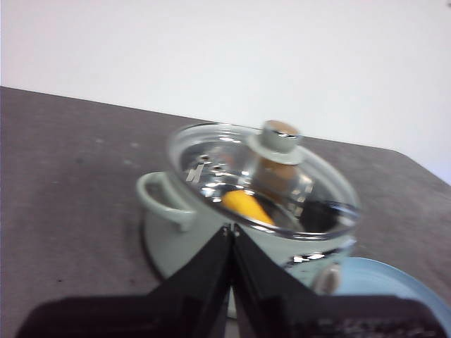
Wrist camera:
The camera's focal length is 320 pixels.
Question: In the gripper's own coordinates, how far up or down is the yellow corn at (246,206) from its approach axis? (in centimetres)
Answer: 11.2 centimetres down

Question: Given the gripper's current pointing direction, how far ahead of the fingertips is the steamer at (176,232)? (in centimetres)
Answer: around 15.8 centimetres

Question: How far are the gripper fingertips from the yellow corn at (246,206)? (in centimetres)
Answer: around 26.8 centimetres

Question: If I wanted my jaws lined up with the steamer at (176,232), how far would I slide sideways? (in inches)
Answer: 2.1 inches to the left

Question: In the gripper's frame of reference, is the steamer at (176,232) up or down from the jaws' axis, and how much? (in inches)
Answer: 3.8 inches down

